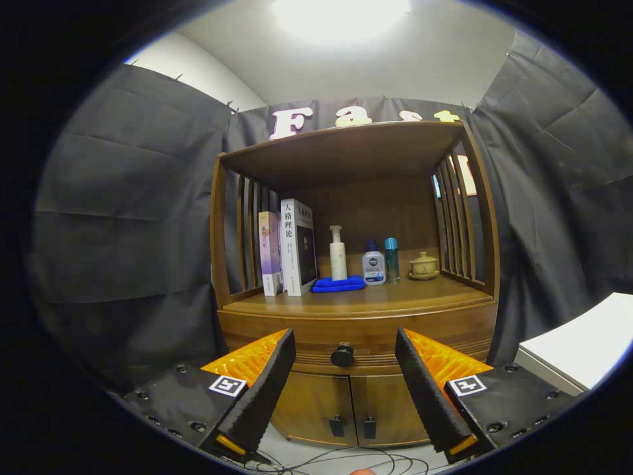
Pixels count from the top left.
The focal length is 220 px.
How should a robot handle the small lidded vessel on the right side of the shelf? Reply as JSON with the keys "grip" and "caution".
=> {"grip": "hold the body gently from both sides and keep it upright", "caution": "the lid may be loose and could fall off if the vessel is tilted"}
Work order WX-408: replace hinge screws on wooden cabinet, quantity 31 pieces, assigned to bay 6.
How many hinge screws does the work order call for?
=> The work order calls for 31 pieces.
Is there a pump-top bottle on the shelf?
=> Yes, a white bottle with a pump top stands on the shelf.
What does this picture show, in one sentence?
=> A two-jawed gripper faces a wooden cabinet whose open shelf holds books, bottles, a blue cloth and a lidded cup, with dark curtains on the walls around it.
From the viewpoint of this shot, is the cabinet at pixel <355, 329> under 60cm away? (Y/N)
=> Y
